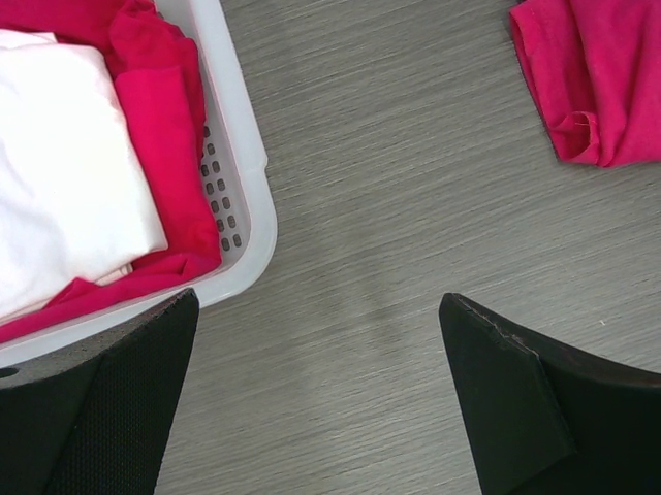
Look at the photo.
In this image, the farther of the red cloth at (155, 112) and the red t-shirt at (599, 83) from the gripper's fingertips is the red t-shirt.
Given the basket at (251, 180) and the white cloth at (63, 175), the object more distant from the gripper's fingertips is the white cloth.
